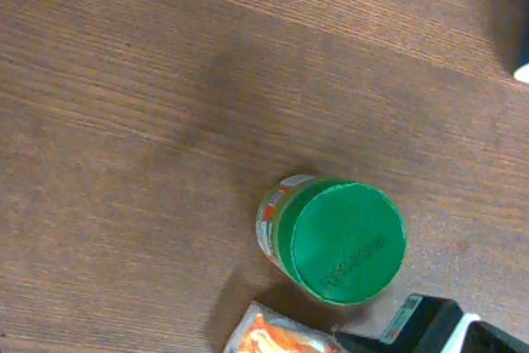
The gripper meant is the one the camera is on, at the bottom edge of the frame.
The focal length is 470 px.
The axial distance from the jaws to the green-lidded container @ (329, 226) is 137 millimetres.
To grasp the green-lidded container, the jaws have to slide right.
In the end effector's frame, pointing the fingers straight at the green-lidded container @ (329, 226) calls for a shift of 50 millimetres to the right and 53 millimetres down.
